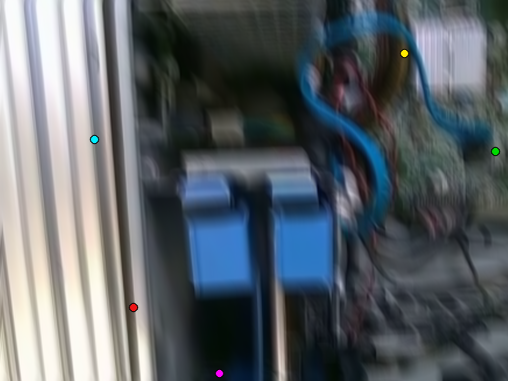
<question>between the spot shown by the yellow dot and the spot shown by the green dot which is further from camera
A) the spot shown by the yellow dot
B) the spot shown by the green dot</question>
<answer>B</answer>
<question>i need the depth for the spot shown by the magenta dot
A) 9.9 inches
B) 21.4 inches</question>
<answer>A</answer>
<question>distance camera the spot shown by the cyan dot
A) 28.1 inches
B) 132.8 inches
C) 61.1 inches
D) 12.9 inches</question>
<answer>D</answer>
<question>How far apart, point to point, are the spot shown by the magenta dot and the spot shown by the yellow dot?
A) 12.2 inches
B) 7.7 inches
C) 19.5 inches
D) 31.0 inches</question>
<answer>B</answer>
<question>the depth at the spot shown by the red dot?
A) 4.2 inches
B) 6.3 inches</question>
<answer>B</answer>
